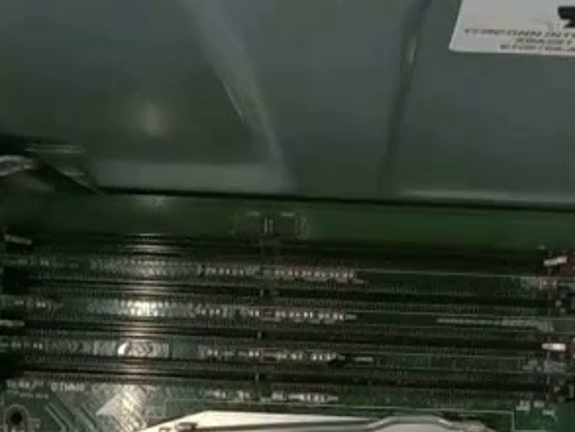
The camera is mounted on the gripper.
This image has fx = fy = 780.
Question: Estimate the camera's range to the point at x=320, y=40. Measure in centimeters. Tell me briefly.
Answer: Maybe 9.6 cm.

Question: Of the point at x=479, y=12 and the point at x=470, y=163, which sits deeper in the scene? Tell me briefly.
Answer: It's the point at x=470, y=163.

Question: is the point at x=377, y=48 behind the point at x=157, y=191 depth-wise
Answer: no

Question: What distance is the point at x=389, y=224 from the camera at, in centimeters? Tell me briefly.
Answer: 19.3 cm.

Question: How much is the distance from the point at x=320, y=40 to the point at x=377, y=48, in centimeters? Tell me briefly.
Answer: They're about 0.7 cm apart.

